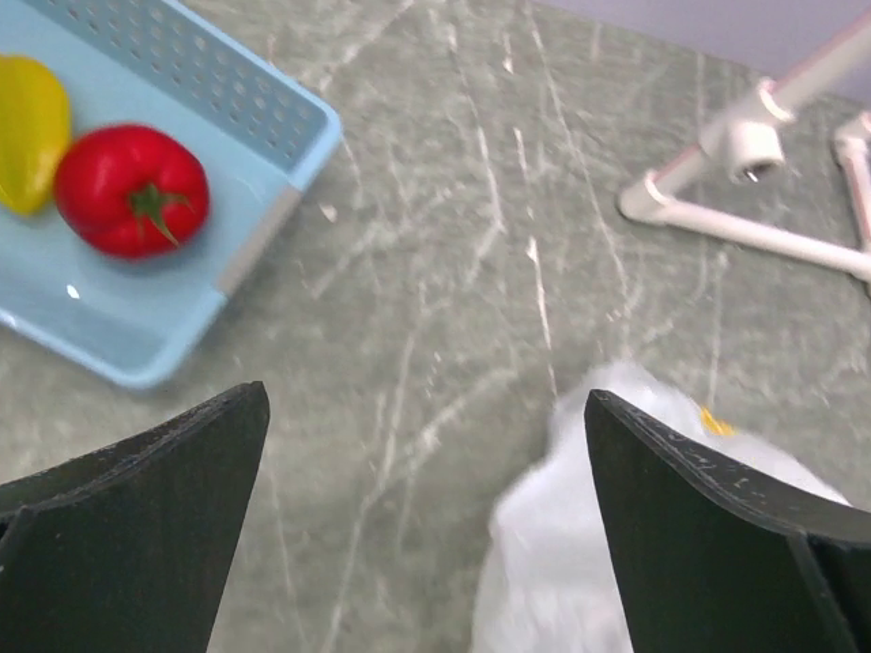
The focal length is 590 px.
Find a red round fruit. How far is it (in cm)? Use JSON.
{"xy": [131, 189], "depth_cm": 33.3}
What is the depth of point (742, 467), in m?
0.094
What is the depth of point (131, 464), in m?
0.091
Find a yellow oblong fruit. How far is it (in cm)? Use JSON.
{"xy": [7, 124], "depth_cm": 32.7}
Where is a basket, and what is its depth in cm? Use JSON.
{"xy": [268, 116], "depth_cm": 39.2}
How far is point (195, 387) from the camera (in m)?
0.373
